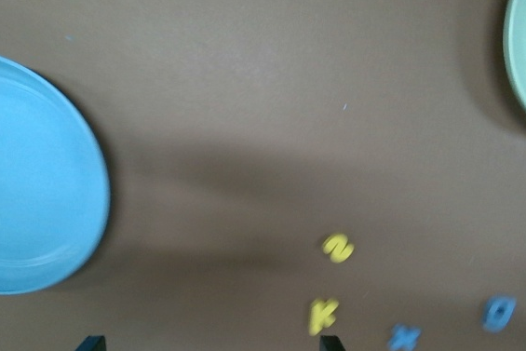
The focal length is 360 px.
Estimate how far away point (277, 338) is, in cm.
36.6
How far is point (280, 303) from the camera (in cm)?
35.5
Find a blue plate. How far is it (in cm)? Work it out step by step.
Position in the image: (23, 184)
Endpoints: (22, 66), (22, 292)
Span in the image = 292 − 66 = 226 px
Actual span ≈ 19.3 cm
Distance = focal length × actual span ÷ span in the image = 360 × 19.3 ÷ 226 = 30.7 cm
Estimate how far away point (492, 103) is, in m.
0.309
